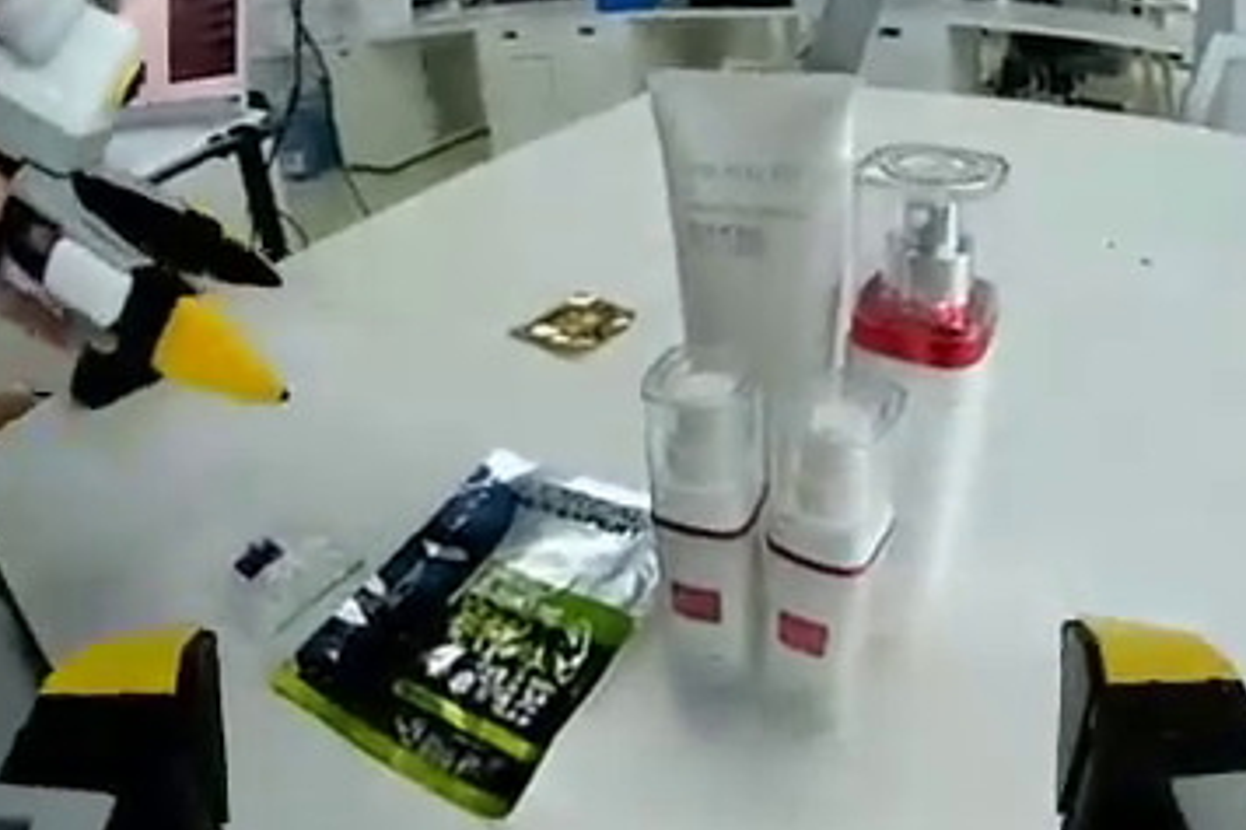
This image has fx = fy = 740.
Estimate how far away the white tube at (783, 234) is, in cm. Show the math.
Physical size ≈ 5.1 cm
Edges: (673, 234), (848, 234)
Size in the image = 848 - 673 = 175 px
Distance from the camera = focal length · physical size / size in the image = 740 · 5.1 / 175 = 21.6 cm
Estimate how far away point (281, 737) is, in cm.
21.5
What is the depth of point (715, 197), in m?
0.208
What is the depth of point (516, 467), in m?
0.352
